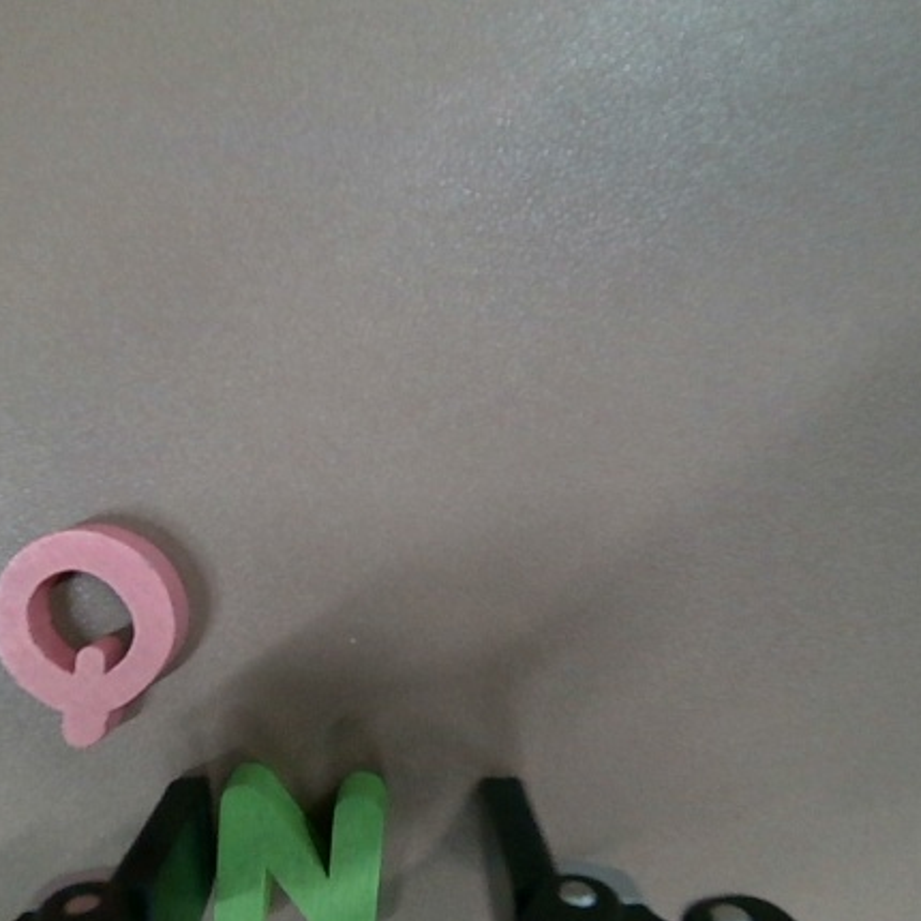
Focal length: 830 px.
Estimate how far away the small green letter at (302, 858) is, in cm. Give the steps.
Actual span ≈ 2.8 cm
Edge pixels: (218, 852), (379, 864)
Span in the image = √((379 − 218)² + (864 − 852)²) = 161 px
Depth = focal length × actual span / span in the image = 830 × 2.8 / 161 = 14.4 cm
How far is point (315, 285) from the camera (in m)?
0.140
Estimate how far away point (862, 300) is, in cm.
13.7
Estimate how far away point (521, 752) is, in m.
0.151
